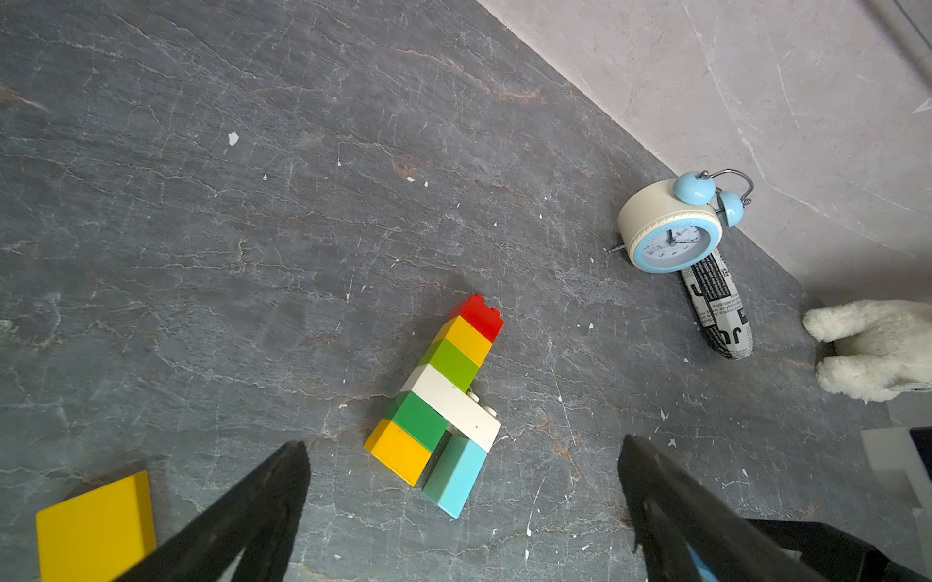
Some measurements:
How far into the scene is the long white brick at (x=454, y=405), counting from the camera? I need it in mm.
210 mm.
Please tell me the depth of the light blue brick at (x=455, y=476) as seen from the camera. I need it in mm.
198 mm.
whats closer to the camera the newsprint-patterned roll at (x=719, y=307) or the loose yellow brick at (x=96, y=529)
The loose yellow brick.
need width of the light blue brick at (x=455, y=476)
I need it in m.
0.028 m.
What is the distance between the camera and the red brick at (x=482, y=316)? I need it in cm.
23.9 cm.
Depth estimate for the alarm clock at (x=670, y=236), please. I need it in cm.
32.8 cm.
